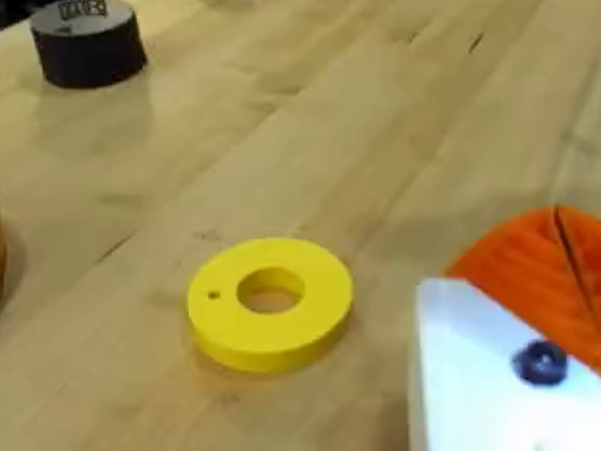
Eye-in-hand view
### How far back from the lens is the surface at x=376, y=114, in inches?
22.0 in

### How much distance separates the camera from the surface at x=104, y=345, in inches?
15.1 in

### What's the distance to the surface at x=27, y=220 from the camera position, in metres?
0.472 m

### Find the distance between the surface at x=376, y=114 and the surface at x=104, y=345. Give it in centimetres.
28.3 cm

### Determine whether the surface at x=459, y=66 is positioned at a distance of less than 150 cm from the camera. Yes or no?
Yes

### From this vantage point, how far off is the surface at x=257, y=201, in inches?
18.7 in

